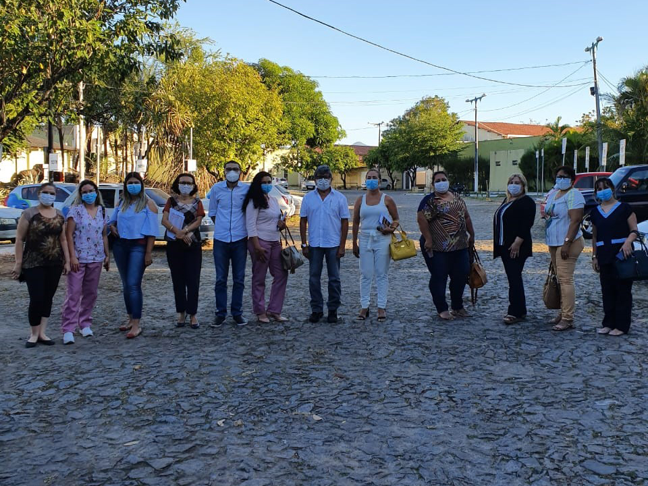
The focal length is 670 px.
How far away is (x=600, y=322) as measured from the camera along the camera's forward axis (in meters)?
7.70

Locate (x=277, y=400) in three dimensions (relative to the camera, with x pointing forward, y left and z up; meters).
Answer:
(5.07, 0.35, -1.18)

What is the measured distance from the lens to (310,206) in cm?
779

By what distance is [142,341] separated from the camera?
6945 mm

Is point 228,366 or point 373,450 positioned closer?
point 373,450

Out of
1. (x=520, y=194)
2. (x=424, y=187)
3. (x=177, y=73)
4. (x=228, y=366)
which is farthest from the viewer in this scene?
(x=424, y=187)

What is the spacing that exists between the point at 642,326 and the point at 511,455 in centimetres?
415

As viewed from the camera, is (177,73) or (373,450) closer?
(373,450)

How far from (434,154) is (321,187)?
6310cm

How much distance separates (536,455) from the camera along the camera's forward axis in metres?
4.03

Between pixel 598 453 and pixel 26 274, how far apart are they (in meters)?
5.42

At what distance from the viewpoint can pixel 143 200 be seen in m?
7.39

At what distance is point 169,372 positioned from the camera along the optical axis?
5789 mm

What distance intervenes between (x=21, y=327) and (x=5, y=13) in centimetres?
572

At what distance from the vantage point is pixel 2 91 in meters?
12.3

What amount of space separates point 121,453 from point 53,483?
47 cm

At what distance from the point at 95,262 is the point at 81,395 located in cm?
231

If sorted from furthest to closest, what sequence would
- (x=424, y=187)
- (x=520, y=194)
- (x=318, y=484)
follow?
1. (x=424, y=187)
2. (x=520, y=194)
3. (x=318, y=484)

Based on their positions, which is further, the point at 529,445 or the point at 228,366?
the point at 228,366

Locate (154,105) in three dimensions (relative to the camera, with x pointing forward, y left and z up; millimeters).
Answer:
(28781, 7241, 5859)

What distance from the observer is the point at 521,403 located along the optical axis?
4.96 metres

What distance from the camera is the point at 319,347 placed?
6.68m

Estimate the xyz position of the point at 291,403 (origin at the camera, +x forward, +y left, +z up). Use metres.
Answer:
(4.99, 0.24, -1.19)
